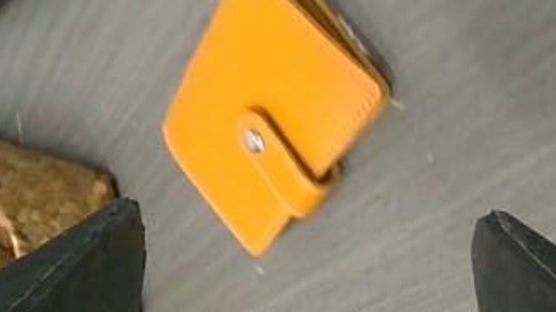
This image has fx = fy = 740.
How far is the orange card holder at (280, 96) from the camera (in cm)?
28.2
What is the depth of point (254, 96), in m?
0.27
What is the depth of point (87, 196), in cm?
39.5
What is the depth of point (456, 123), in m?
0.23
